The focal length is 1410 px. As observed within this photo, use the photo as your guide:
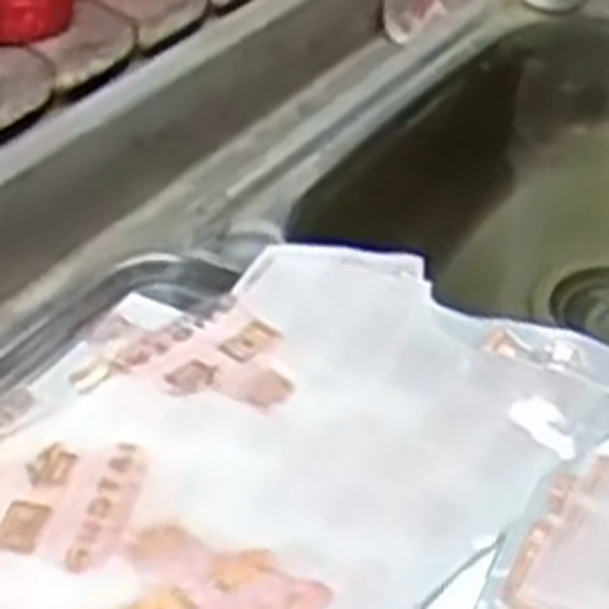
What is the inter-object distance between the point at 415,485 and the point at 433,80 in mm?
389

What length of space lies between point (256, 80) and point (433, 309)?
309 mm

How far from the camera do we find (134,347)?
612 mm

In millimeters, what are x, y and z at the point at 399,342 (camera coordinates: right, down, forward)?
(40, 16, 599)

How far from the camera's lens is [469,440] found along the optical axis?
0.56 metres

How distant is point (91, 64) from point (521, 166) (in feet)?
1.03

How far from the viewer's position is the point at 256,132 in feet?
2.87

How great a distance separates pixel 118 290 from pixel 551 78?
0.45 m

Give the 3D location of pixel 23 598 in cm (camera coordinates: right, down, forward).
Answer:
(-9.7, 10.2, 49.1)

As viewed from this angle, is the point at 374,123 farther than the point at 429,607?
Yes

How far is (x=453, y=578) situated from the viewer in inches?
19.89

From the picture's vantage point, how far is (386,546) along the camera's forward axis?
516mm

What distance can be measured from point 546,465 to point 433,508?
0.05 m

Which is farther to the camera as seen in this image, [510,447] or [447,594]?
[510,447]

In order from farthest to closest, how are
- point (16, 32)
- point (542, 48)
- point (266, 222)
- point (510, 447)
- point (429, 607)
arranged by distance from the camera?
point (542, 48) → point (16, 32) → point (266, 222) → point (510, 447) → point (429, 607)

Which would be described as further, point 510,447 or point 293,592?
point 510,447

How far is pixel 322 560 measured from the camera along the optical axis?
50.9 centimetres

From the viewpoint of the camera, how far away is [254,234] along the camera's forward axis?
2.286ft

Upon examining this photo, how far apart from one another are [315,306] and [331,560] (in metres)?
0.14

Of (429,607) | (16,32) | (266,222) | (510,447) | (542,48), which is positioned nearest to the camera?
(429,607)

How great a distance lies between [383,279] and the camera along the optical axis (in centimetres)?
61.8

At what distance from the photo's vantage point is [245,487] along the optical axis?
54.1 cm

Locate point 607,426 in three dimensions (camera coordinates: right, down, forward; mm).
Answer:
(117, 47, 549)
